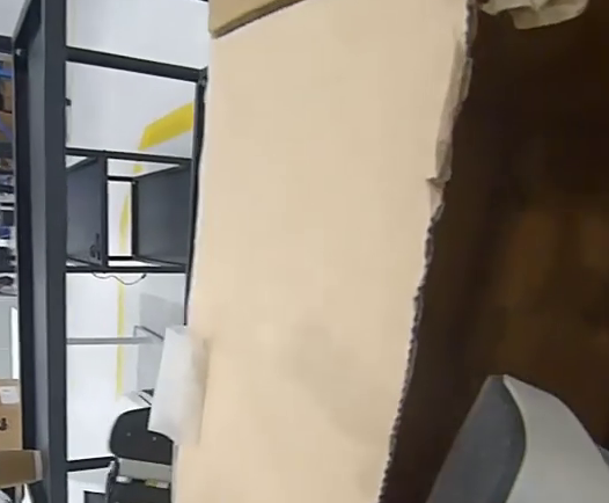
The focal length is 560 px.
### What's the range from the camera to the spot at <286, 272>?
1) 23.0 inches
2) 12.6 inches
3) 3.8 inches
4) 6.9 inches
4

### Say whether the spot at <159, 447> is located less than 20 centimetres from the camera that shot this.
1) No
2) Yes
1

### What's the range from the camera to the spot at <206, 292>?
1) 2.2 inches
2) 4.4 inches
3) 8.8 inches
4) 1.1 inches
3

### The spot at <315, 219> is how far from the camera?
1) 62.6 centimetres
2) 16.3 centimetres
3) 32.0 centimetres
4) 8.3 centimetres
2

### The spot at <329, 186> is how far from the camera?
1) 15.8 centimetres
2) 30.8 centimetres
1

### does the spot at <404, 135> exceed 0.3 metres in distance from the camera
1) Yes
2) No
2

